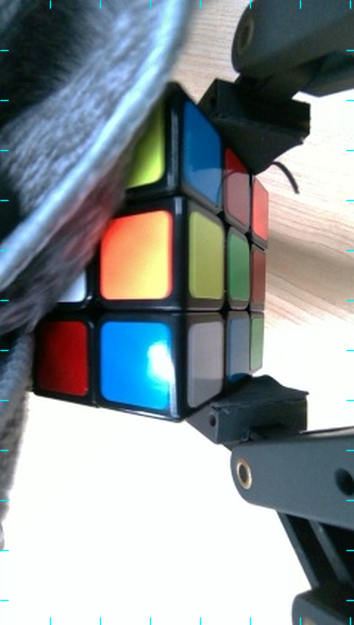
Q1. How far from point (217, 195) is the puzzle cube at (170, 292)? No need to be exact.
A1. It's about 3 cm.

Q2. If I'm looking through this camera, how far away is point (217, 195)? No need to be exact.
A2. Approximately 7 cm.

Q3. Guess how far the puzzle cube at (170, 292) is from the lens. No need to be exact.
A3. Approximately 6 cm.

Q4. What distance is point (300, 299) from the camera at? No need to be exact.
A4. Depth: 16 cm.

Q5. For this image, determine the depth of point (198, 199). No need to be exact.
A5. Looks like 7 cm.

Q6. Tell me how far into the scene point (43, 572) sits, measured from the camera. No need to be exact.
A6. 30 cm from the camera.

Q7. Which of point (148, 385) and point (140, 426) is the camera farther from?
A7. Point (140, 426) lies farther out.

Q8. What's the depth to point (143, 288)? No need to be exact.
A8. The camera is 6 cm from point (143, 288).

